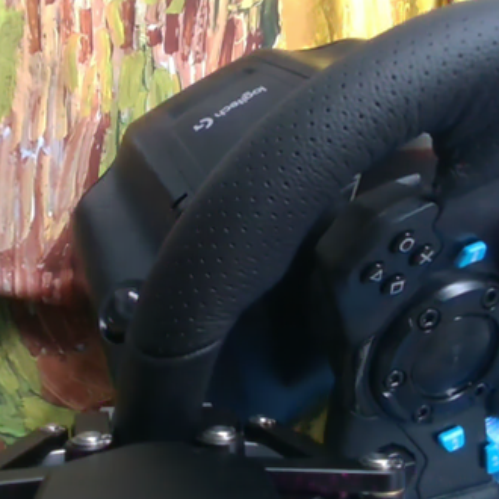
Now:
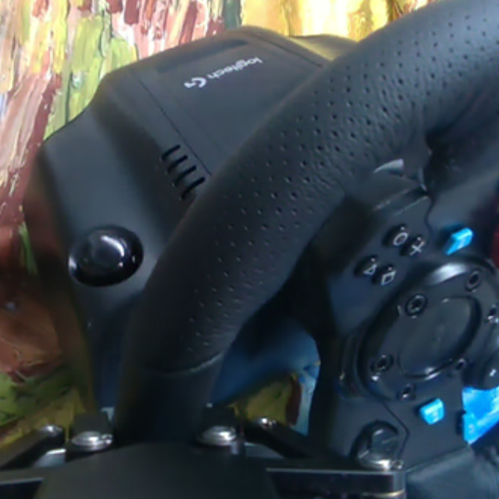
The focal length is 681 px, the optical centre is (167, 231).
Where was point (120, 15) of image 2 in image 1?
[160, 47]
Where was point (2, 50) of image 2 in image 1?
[55, 100]
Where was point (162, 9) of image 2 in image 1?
[200, 33]
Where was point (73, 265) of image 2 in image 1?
[102, 324]
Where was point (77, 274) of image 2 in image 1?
[107, 333]
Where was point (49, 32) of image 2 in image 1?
[95, 75]
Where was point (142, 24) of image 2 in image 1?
[182, 51]
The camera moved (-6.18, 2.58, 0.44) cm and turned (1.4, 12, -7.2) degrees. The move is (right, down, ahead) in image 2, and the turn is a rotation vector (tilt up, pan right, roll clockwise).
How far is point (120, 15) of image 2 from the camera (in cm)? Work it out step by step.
Same point in image 1: (160, 47)
Lens distortion: small
Corrected for the turn = (160, 47) rotated by (-1.4, -12, 7.2) degrees = (39, 53)
Shift in x = 39 - 120 = -81 px
Pixels from centre = 39 - 167 = -128 px
Depth = (focal length · move right - pixels from centre · move ahead) / shift = (681 · (-6.18) - (-128) · 0.44) / (-81) = (-4208.58 - (-56.32)) / (-81) = -4152.26 / (-81) = 51.3 cm
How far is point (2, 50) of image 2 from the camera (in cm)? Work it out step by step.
Same point in image 1: (55, 100)
Lens distortion: small
Corrected for the turn = (55, 100) rotated by (-1.4, -12, 7.2) degrees = (-80, 87)
Shift in x = -80 - 2 = -82 px
Pixels from centre = -80 - 167 = -247 px
Depth = (focal length · move right - pixels from centre · move ahead) / shift = (681 · (-6.18) - (-247) · 0.44) / (-82) = (-4208.58 - (-108.68)) / (-82) = -4099.9 / (-82) = 50.0 cm
